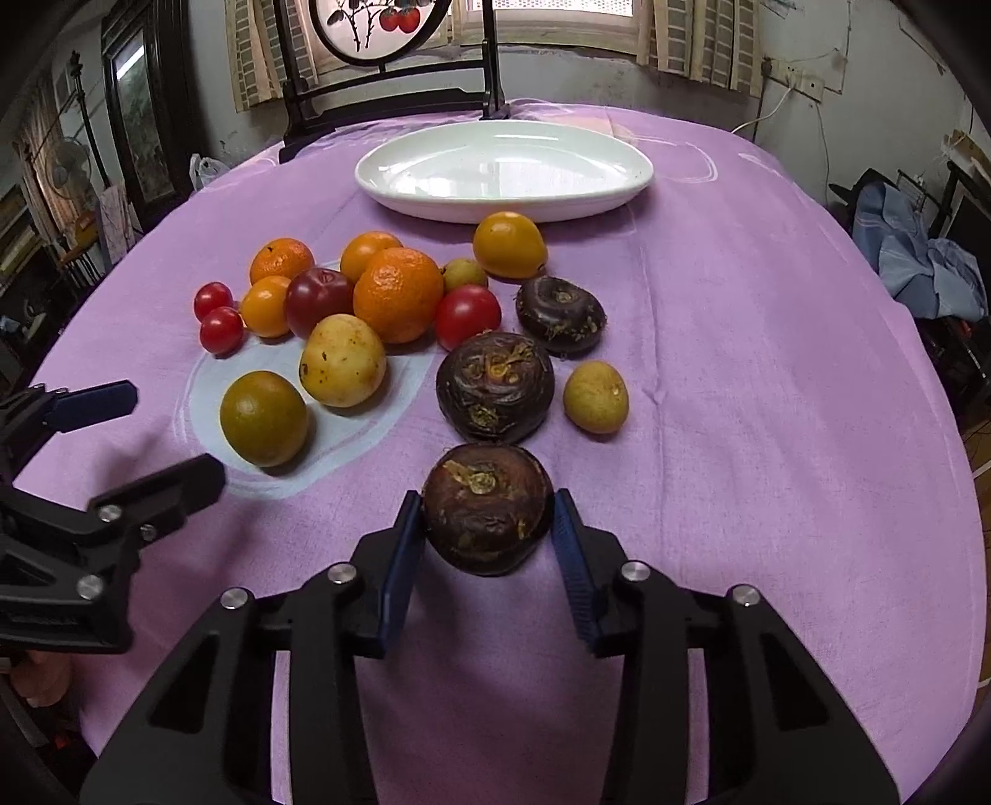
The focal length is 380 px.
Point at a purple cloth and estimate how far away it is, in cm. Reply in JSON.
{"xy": [790, 451], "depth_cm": 12.6}
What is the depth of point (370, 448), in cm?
14.8
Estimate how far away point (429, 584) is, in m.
0.114
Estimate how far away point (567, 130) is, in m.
0.331
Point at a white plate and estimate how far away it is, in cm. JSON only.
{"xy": [456, 171], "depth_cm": 31.0}
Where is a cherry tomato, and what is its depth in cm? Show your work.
Location: (469, 311)
Opposite edges: (435, 328), (497, 299)
Size in the image = √((497 − 435)² + (328 − 299)²) = 68 px
Real size ≈ 3.0 cm
Depth = focal length × real size ÷ size in the image = 380 × 3.0 ÷ 68 = 16.8 cm
